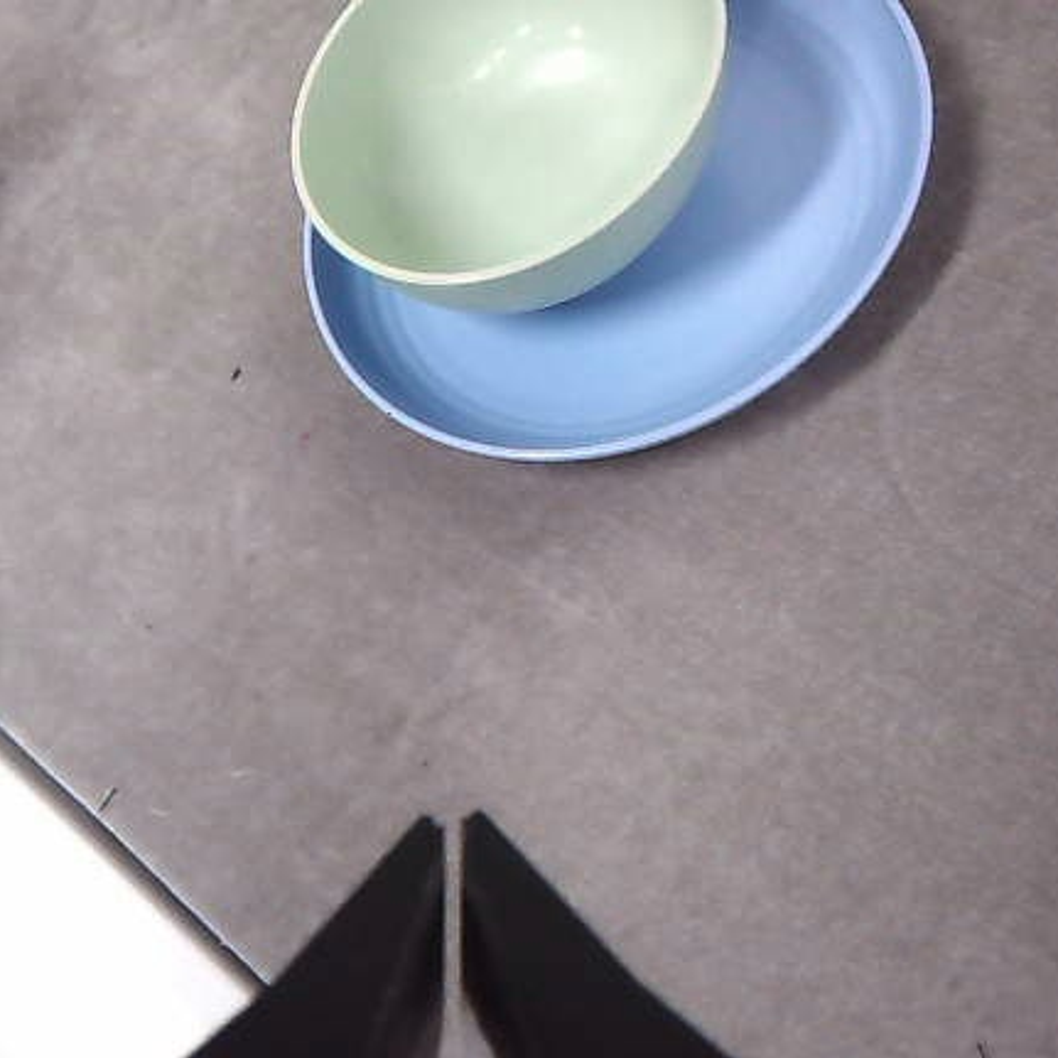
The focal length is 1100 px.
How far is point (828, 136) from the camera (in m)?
0.348
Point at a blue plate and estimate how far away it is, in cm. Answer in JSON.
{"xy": [759, 273], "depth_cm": 34.3}
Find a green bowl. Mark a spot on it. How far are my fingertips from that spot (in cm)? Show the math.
Where the fingertips would meet: pixel (455, 851), depth ≈ 12.3 cm
Green bowl: pixel (501, 138), depth ≈ 39.0 cm
Forward = object depth - fingertip depth = 39.0 - 12.3 = 26.7 cm
Right of the fingertips ≈ 1.8 cm
Down from the fingertips ≈ -18.7 cm
Total distance = √(forward² + right² + down²) = √(26.7² + 1.8² + (-18.7)²) = 32.6 cm
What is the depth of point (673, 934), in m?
0.296
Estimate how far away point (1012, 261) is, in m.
0.318
